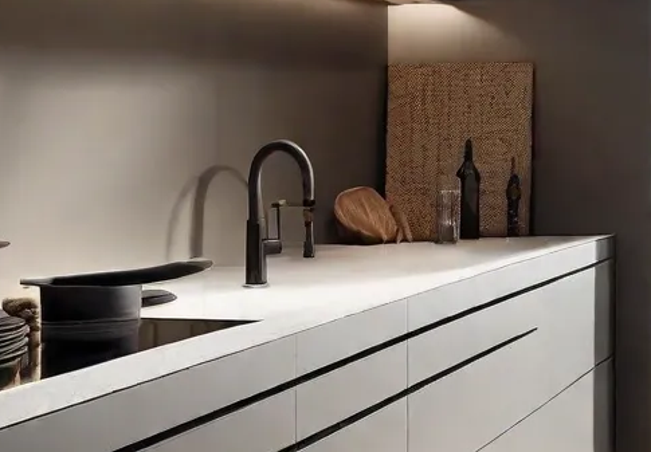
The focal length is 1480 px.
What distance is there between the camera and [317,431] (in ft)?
8.48

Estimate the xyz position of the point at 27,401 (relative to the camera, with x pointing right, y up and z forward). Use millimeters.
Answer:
(-356, -210, 1755)

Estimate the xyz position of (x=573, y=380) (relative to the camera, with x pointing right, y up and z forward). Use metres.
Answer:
(0.71, -0.44, 4.21)

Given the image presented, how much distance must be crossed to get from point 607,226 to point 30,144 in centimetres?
219

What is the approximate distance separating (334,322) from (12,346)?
78cm

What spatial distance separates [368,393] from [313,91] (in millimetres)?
1613

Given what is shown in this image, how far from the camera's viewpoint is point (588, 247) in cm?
430

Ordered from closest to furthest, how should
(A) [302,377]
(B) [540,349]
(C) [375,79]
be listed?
(A) [302,377], (B) [540,349], (C) [375,79]

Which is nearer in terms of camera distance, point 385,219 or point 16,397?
point 16,397

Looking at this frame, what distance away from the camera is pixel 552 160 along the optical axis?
15.1 ft

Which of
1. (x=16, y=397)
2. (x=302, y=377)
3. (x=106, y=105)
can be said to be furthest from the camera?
(x=106, y=105)

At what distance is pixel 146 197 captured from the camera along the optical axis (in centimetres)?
338

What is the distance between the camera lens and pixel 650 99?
4.49 metres

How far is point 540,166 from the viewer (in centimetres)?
461

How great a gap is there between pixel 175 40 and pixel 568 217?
63.9 inches

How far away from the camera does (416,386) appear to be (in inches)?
121

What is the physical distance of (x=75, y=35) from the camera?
3.08 meters

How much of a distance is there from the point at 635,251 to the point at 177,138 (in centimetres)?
170

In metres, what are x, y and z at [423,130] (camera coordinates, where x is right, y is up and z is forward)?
(0.31, 0.30, 4.64)

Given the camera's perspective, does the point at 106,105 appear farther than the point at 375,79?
No

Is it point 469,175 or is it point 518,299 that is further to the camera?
point 469,175

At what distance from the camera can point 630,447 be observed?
4.63m

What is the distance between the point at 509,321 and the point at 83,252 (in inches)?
43.8
